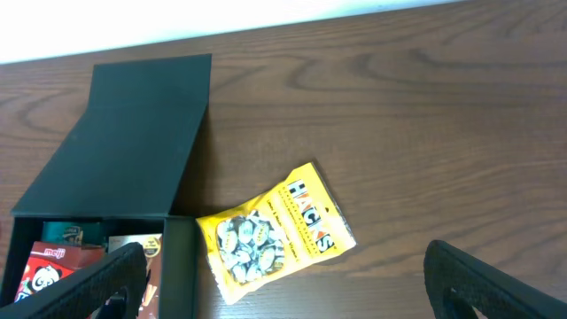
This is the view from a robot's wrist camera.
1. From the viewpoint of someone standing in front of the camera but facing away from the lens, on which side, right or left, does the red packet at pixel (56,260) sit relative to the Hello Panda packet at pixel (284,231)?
left
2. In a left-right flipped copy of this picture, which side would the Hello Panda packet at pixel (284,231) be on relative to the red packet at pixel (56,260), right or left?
left
